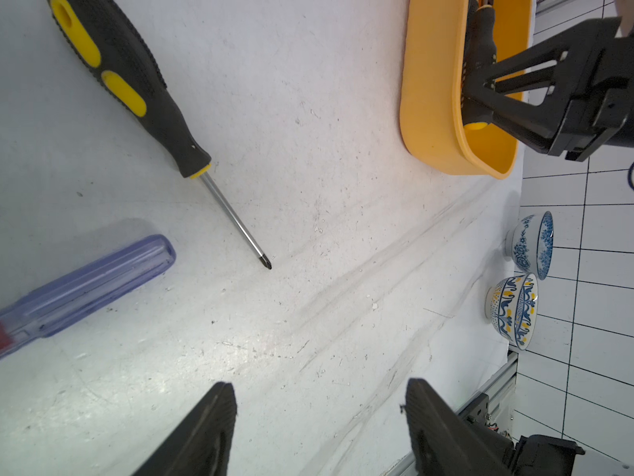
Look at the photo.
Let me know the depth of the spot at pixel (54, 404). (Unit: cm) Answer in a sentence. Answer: The depth of the spot at pixel (54, 404) is 12.0 cm.
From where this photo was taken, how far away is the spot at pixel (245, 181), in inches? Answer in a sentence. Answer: From the lens, the spot at pixel (245, 181) is about 6.8 in away.
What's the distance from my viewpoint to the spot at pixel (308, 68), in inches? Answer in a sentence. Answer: Seen from the camera, the spot at pixel (308, 68) lies at a depth of 7.9 in.
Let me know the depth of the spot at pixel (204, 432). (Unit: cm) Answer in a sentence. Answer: Measured from the camera, the spot at pixel (204, 432) is 7.3 cm away.
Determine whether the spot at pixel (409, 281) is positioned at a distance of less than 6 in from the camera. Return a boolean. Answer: false
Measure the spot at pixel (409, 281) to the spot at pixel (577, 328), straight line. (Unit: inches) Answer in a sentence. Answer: The spot at pixel (577, 328) lies at a distance from the spot at pixel (409, 281) of about 19.6 in.
